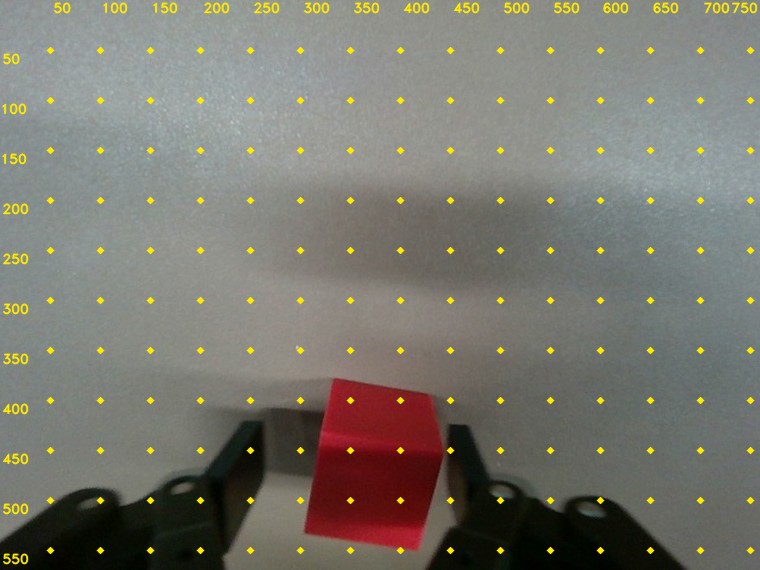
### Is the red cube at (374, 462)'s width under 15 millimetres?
Nope.

